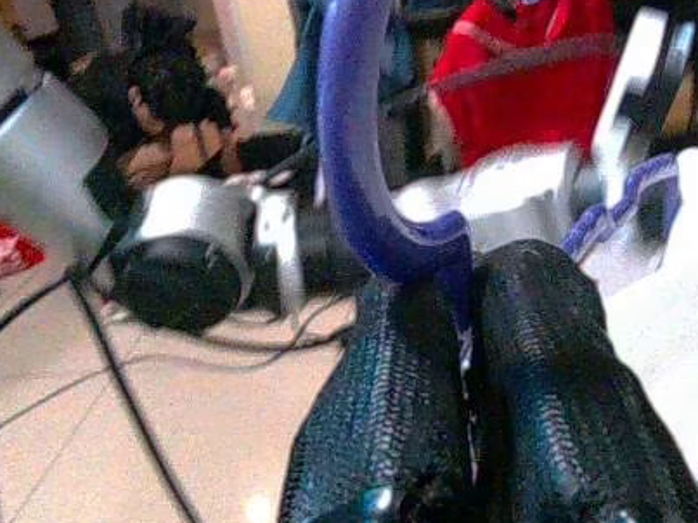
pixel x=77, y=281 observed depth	35 cm.
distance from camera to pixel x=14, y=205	33 cm.
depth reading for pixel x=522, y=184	34 cm.
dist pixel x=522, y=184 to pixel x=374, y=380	29 cm.
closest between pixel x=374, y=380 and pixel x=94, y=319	Pixel x=374, y=380.
